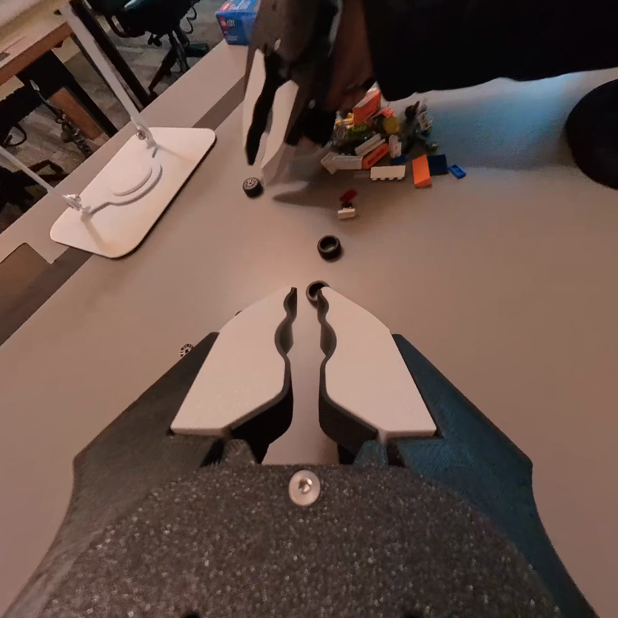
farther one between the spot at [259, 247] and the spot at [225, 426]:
the spot at [259, 247]
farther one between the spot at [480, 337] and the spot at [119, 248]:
the spot at [119, 248]
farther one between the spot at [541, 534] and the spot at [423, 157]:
the spot at [423, 157]
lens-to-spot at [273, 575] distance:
39 mm
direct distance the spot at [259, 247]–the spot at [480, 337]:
206 mm
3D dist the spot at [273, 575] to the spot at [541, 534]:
48 mm
